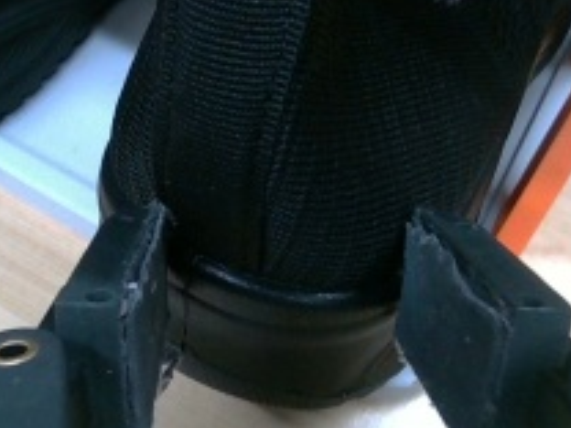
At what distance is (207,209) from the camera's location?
9.7 centimetres

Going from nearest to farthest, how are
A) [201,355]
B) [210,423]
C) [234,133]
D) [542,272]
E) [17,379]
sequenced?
[17,379]
[234,133]
[201,355]
[210,423]
[542,272]

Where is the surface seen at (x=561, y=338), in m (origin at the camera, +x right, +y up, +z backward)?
(0.033, -0.015, -0.075)

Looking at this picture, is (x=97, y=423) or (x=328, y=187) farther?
(x=328, y=187)

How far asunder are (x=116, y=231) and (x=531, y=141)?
0.349 feet

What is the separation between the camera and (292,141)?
0.090m

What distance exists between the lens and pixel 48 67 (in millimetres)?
186

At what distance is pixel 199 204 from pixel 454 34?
0.162ft

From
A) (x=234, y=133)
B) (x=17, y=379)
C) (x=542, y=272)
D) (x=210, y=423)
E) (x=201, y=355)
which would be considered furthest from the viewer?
(x=542, y=272)

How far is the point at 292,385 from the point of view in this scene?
0.116 metres

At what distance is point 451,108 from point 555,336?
0.132 ft

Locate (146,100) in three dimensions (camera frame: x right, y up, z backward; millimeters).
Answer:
(-25, 20, -105)

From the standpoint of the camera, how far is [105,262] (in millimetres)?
82

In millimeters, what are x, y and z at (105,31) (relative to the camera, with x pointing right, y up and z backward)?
(-64, 64, -208)

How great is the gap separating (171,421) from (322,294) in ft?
0.214

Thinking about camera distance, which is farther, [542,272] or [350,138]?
[542,272]

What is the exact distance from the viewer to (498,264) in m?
0.084

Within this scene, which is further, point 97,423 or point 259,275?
point 259,275

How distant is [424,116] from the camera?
3.81 inches

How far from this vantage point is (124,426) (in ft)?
0.243

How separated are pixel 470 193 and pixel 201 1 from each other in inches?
2.28

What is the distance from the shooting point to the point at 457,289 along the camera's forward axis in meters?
0.085

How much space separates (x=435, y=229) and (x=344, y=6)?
0.120ft
